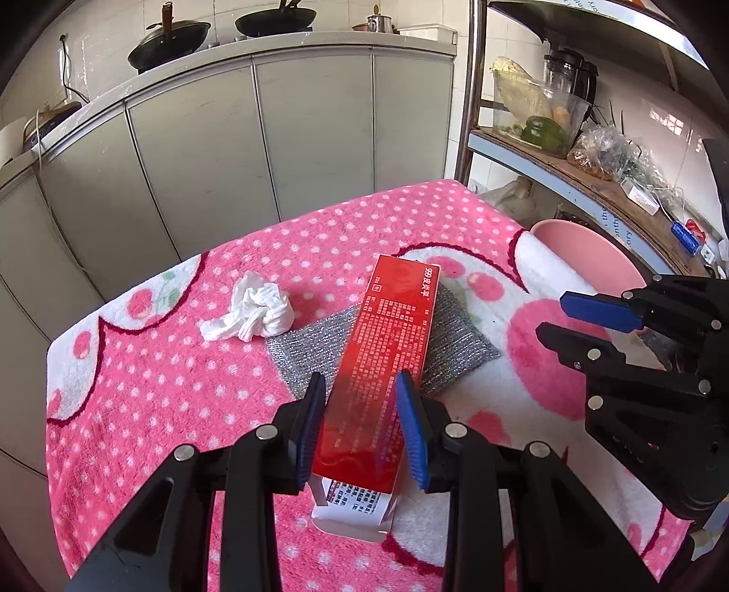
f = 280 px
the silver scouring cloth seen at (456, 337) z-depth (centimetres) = 17
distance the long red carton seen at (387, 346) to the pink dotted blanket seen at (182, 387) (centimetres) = 14
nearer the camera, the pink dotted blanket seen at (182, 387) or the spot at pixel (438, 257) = pink dotted blanket seen at (182, 387)
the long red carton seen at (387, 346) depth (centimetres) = 14
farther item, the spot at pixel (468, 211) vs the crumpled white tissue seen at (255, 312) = spot at pixel (468, 211)
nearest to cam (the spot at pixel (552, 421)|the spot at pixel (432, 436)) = spot at pixel (432, 436)
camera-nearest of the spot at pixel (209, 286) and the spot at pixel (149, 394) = spot at pixel (149, 394)
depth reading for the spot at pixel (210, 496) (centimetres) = 6
